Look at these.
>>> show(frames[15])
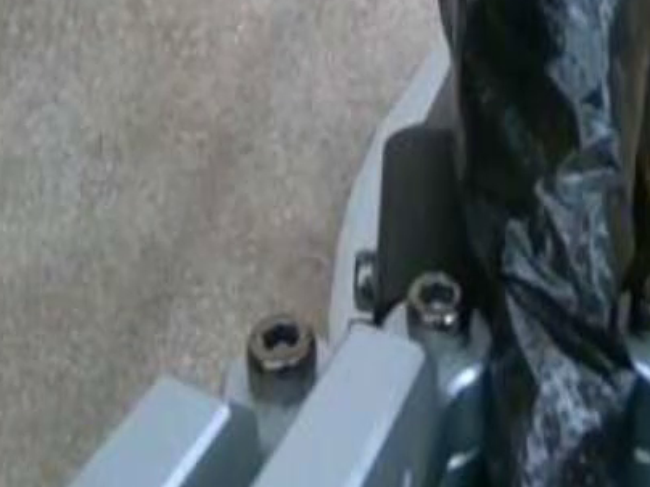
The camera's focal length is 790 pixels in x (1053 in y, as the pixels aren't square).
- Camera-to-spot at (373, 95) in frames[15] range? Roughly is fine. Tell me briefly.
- Somewhere near 357 mm.
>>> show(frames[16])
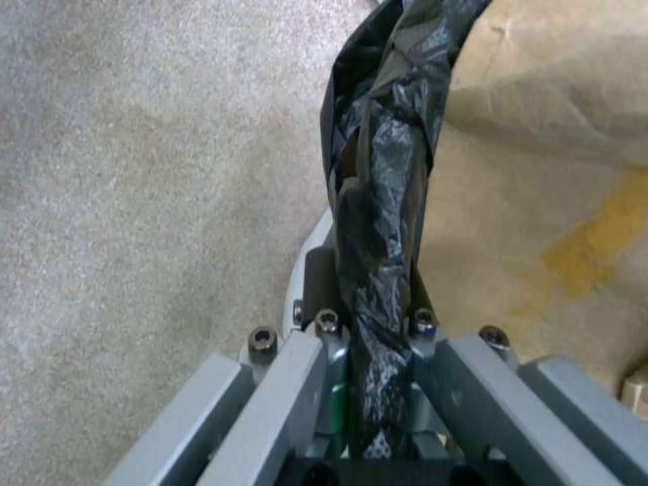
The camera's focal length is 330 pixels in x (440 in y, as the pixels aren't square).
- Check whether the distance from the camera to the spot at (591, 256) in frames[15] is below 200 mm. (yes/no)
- yes
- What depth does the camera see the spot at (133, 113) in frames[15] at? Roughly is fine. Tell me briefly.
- Roughly 322 mm.
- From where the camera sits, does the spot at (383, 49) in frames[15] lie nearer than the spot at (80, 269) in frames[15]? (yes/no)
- no
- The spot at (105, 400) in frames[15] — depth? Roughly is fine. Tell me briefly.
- Somewhere near 310 mm.
